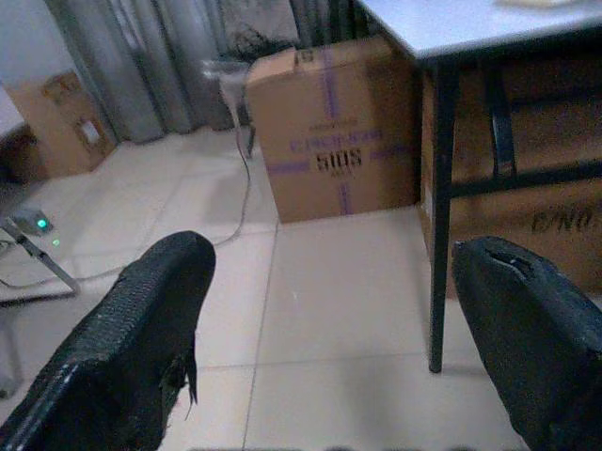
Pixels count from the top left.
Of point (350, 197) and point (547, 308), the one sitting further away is point (350, 197).
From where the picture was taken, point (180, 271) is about 8 centimetres away.
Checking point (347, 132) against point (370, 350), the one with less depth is point (370, 350).
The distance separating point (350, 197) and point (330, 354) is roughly 53 centimetres.
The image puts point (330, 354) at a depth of 91 centimetres.
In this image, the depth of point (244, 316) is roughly 104 centimetres.
